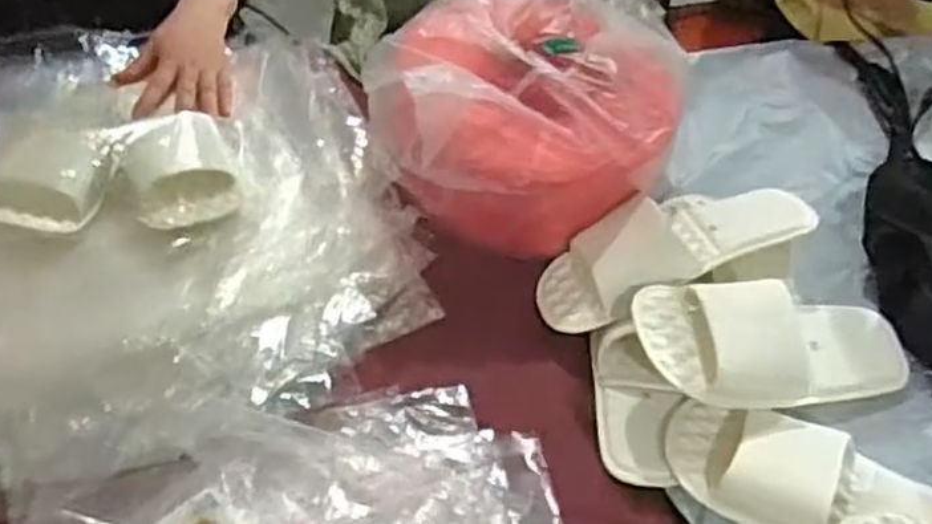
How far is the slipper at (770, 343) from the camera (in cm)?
78.9
